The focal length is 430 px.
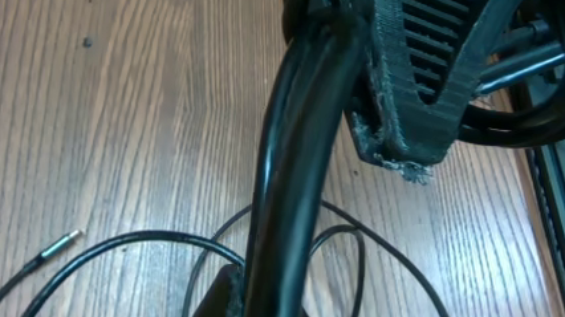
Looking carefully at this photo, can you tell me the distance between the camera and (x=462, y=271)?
0.339m

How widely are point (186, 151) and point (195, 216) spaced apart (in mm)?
53

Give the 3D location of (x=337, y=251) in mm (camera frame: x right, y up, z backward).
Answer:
(41, -69, -331)

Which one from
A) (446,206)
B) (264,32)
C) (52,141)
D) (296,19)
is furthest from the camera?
(264,32)

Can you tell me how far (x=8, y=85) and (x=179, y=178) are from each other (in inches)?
6.51

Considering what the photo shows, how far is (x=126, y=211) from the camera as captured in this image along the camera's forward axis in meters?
0.320

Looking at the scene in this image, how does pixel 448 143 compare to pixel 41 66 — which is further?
pixel 41 66

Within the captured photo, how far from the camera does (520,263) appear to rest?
1.139 feet

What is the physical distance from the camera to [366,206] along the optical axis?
1.136ft

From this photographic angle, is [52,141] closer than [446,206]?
Yes

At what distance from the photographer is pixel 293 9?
0.331ft

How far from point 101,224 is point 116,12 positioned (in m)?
0.194

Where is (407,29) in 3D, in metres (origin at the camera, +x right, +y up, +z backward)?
(0.034, 0.035, -0.118)

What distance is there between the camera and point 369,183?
353mm

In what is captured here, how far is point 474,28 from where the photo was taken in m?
0.119

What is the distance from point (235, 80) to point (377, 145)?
269mm

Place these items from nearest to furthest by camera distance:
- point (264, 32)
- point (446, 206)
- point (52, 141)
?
point (52, 141), point (446, 206), point (264, 32)

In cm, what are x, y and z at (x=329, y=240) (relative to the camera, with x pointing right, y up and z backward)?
(3.5, -6.2, -33.3)

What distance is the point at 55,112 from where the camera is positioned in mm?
338

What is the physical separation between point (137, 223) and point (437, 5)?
26.5 cm

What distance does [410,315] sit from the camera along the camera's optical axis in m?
0.323

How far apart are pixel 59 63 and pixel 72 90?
0.031m
